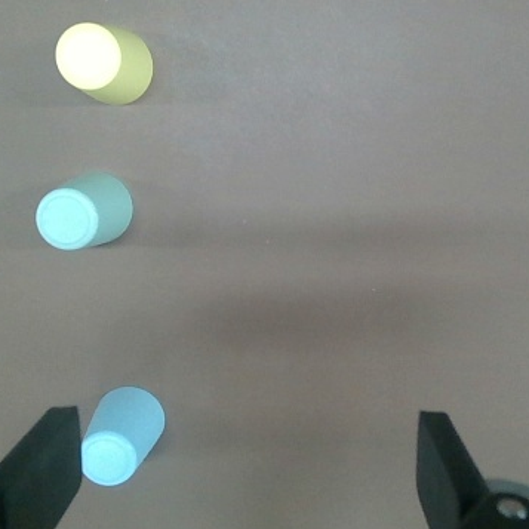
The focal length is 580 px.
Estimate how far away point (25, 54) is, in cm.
56.9
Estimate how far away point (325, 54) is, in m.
0.570
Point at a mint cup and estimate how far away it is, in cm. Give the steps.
Location: (89, 209)
Edges: (73, 179), (95, 245)
Apparent size = sqrt((95 - 73)^2 + (245 - 179)^2) = 70 px
Actual size: about 6.5 cm
Depth = focal length * actual size / apparent size = 580 * 6.5 / 70 = 53.9 cm
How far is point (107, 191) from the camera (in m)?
0.547
